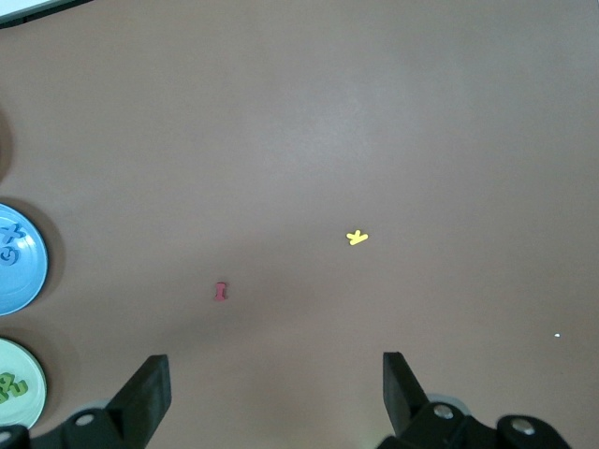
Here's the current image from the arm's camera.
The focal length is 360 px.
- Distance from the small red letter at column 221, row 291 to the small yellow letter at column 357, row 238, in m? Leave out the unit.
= 0.255
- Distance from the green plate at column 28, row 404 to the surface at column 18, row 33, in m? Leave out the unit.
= 0.634
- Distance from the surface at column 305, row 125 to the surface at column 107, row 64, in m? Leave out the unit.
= 0.340
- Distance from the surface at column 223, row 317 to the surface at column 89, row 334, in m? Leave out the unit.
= 0.243
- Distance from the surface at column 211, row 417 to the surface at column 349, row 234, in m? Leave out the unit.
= 0.428
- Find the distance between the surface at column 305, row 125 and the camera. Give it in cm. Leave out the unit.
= 60.9
